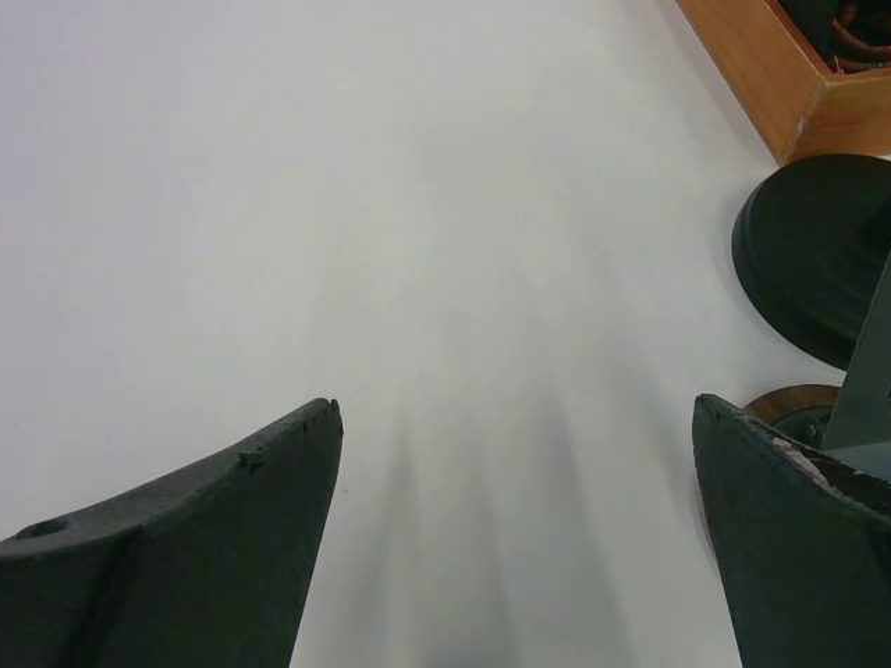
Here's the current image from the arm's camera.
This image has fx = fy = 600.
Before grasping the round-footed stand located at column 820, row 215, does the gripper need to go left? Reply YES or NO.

NO

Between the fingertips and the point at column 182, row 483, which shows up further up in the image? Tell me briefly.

In the image, the fingertips appear further up.

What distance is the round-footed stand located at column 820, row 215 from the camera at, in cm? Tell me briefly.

Looks like 25.5 cm.

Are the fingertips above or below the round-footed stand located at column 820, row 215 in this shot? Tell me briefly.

The fingertips appear below the round-footed stand located at column 820, row 215 in the shot.

